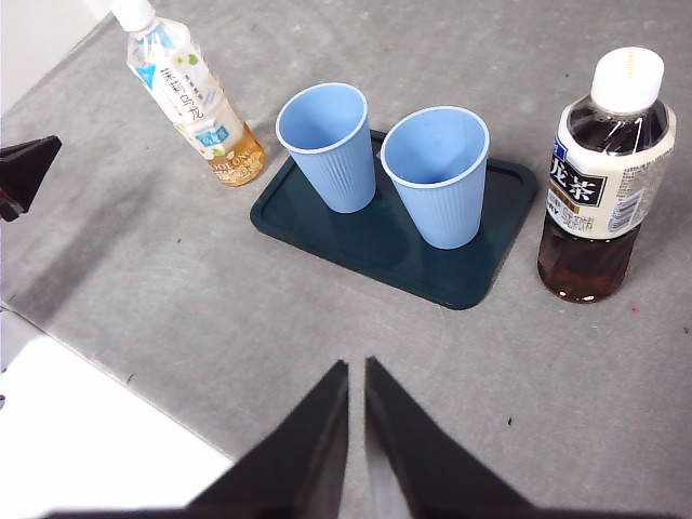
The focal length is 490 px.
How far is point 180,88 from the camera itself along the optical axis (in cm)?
44.4

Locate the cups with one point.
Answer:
(330, 146)

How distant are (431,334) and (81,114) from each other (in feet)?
2.027

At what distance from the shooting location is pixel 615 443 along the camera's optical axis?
341mm

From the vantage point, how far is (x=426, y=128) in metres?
0.407

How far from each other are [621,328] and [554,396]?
7.6 cm

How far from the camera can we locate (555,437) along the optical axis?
1.155 feet

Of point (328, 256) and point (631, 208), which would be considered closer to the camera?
point (631, 208)

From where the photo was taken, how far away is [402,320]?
0.427 m

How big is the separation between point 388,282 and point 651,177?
0.228 metres

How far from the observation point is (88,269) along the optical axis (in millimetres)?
552

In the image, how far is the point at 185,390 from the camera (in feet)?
1.460

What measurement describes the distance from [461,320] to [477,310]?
16mm

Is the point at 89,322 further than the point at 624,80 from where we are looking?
Yes

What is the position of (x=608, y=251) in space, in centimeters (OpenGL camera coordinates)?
(17.1, 0.4, -33.0)

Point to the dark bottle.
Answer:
(603,177)

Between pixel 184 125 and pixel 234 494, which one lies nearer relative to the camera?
pixel 234 494

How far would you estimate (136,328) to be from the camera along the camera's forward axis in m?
0.495

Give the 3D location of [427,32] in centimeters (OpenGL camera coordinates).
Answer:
(9.1, 28.1, -61.1)
